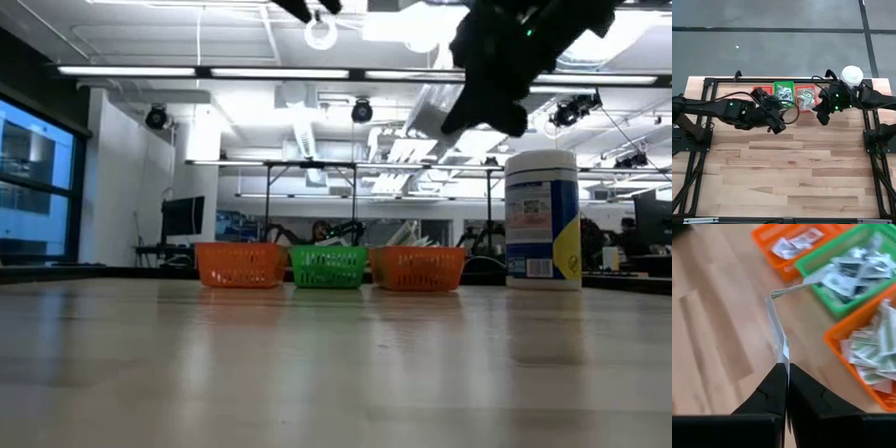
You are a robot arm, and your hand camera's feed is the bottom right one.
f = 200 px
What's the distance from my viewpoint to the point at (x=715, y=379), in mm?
Somewhere near 322 mm.
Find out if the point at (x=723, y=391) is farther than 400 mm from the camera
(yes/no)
no
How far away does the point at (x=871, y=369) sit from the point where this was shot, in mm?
Its depth is about 242 mm.
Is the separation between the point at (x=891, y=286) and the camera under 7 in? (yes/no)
no
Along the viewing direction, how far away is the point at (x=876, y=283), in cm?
29.1 cm from the camera.
